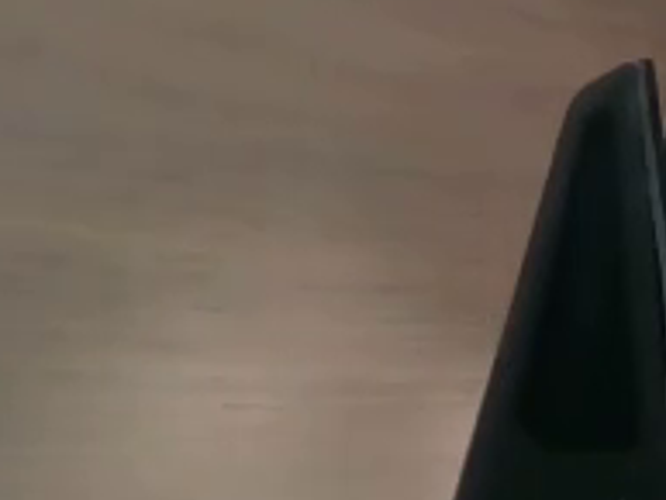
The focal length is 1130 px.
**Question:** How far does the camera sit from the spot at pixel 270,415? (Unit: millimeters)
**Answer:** I'd say 151 mm.

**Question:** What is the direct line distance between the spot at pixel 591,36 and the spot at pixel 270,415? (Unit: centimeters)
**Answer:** Close to 7.1 cm.

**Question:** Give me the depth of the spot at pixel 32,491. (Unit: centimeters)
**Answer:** Roughly 14.7 cm from the viewpoint.

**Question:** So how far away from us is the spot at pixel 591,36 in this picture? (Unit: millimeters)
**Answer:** That's 165 mm.

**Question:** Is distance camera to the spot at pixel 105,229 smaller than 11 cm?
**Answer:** No

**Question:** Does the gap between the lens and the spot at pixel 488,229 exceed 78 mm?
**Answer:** Yes

